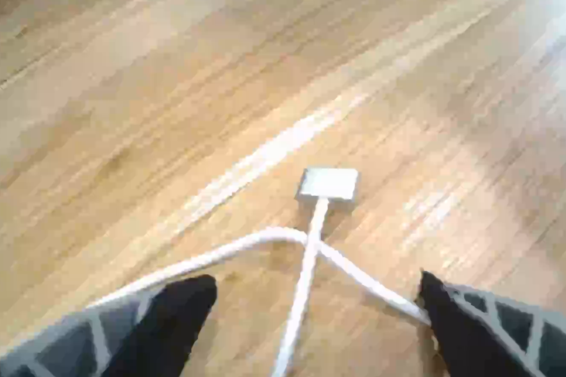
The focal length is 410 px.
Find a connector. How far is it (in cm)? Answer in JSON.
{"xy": [328, 184], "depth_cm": 13.9}
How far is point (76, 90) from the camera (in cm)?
20.5
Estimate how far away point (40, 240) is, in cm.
15.5
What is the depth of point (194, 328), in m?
0.111
